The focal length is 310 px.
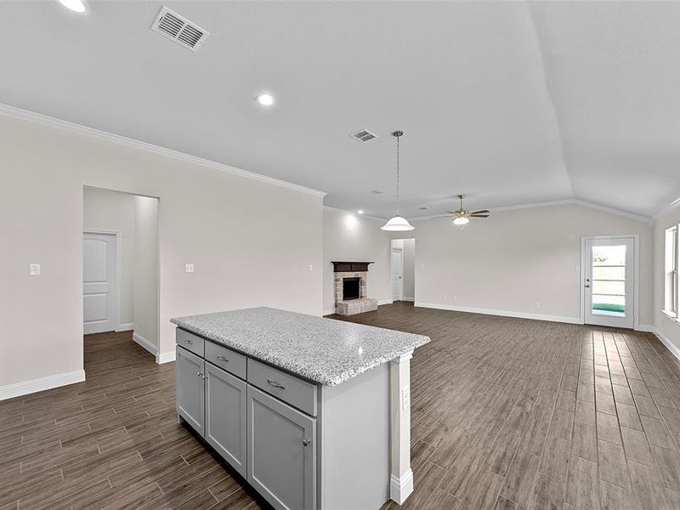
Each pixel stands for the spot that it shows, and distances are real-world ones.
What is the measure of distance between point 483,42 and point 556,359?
14.4ft

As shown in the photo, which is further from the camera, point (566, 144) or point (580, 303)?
point (580, 303)

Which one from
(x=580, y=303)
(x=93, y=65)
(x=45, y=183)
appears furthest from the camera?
(x=580, y=303)

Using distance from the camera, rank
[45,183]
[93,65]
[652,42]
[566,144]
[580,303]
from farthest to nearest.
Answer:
[580,303]
[566,144]
[45,183]
[93,65]
[652,42]

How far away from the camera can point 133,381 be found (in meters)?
3.42

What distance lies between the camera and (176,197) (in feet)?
13.5

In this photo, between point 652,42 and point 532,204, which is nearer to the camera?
point 652,42

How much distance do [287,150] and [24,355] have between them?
356cm

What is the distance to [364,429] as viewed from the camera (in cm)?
164

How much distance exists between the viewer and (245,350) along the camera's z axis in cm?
175

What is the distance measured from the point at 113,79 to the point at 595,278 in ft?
29.2

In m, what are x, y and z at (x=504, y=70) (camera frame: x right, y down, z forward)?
(1.18, -1.33, 2.31)

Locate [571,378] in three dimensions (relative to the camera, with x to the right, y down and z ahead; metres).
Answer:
(2.74, 1.47, 3.85)

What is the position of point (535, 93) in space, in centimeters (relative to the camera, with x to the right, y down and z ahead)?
(158, -132, 264)

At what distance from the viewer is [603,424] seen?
9.09 ft

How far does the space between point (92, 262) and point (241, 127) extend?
175 inches

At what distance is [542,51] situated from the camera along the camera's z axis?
2.08 metres

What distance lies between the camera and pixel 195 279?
431 centimetres

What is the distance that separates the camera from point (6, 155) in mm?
2891

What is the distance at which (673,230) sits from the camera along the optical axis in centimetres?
520

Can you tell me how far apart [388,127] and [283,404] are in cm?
285

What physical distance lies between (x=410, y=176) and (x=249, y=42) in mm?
3586
